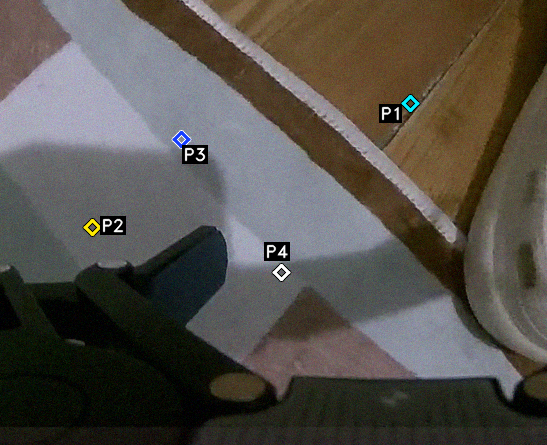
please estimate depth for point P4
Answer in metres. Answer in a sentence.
That's 0.213 meters.
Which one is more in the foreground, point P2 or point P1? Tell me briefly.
Point P2.
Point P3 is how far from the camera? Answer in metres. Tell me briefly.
About 0.212 meters from the camera.
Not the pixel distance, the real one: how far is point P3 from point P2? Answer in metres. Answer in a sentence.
My estimate is 0.050 meters.
